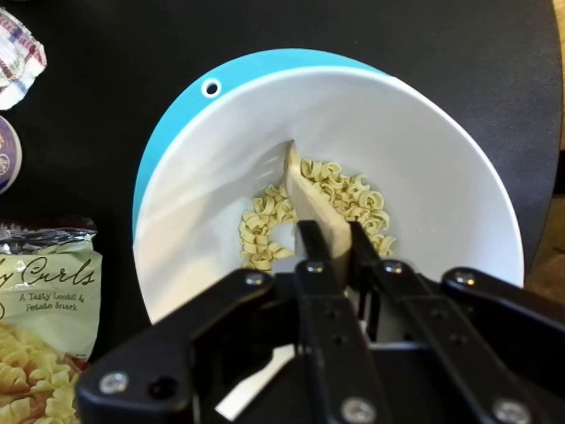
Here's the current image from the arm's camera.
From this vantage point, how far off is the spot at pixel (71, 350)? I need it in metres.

Looks like 0.457 metres.

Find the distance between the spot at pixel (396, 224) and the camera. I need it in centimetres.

Its depth is about 44.4 centimetres.

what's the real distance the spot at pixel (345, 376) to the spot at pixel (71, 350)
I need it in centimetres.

The distance is about 46.6 centimetres.

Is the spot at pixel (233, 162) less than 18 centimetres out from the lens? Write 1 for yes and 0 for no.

0

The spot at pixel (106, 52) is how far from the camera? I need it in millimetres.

Roughly 486 millimetres.

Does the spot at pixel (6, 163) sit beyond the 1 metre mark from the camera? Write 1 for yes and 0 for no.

0

